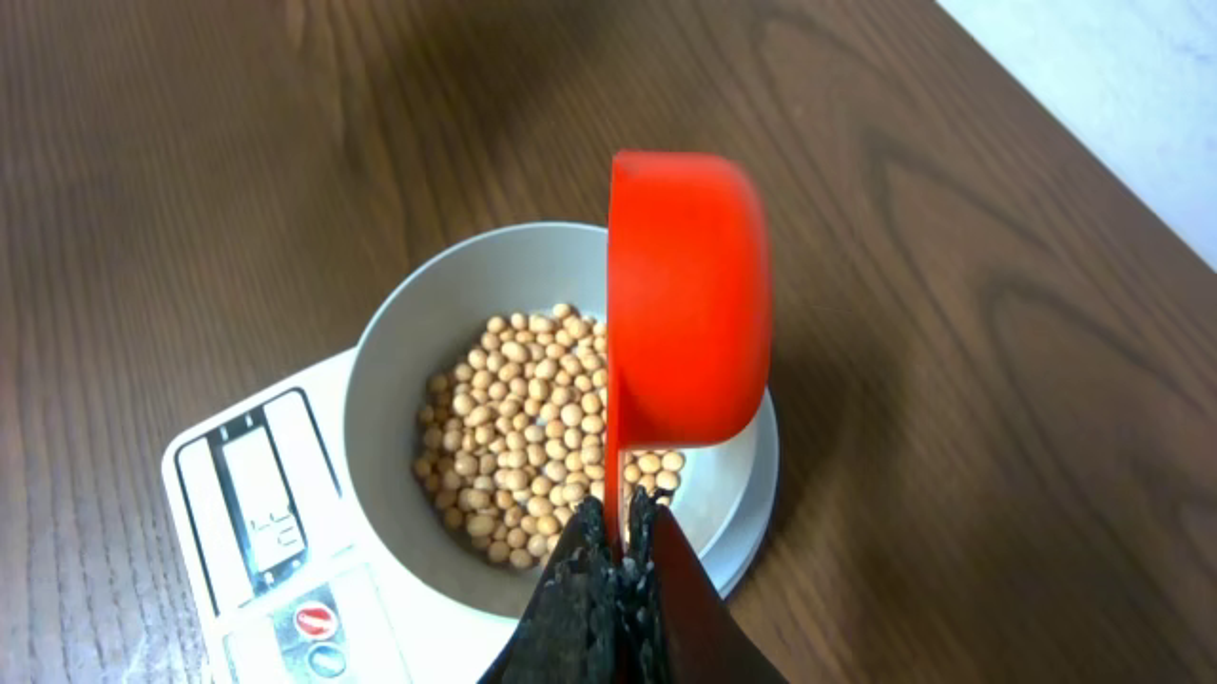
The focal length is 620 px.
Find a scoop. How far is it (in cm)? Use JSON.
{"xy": [691, 291], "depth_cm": 10.6}
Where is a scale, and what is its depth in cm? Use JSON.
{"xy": [318, 614], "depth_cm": 21.4}
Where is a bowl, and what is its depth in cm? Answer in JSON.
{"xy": [525, 266], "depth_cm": 21.1}
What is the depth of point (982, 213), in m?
0.311
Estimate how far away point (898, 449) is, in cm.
26.3
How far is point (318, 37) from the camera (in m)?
0.343
